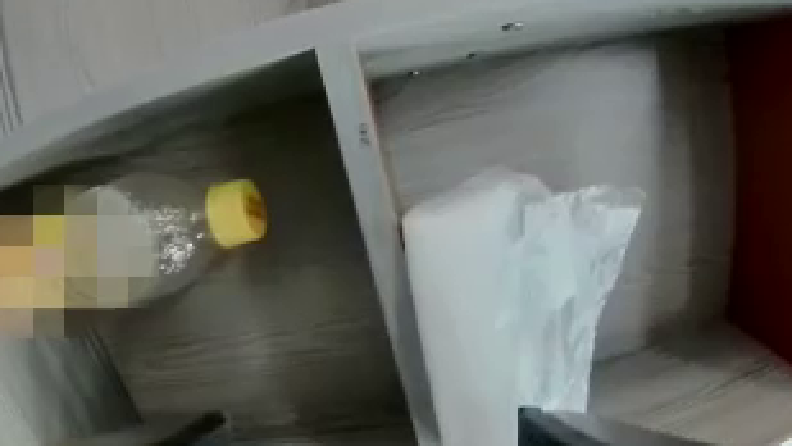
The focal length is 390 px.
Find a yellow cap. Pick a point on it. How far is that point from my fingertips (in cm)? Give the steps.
Where the fingertips would meet: pixel (395, 407), depth ≈ 11.0 cm
Yellow cap: pixel (237, 214), depth ≈ 16.4 cm
Ahead = object depth - fingertip depth = 16.4 - 11.0 = 5.4 cm
Right of the fingertips ≈ -6.5 cm
Down from the fingertips ≈ -6.0 cm
Distance = √(ahead² + right² + down²) = √(5.4² + (-6.5)² + (-6.0)²) = 10.4 cm
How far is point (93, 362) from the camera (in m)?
0.279
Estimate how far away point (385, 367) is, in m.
0.286
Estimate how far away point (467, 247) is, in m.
0.112
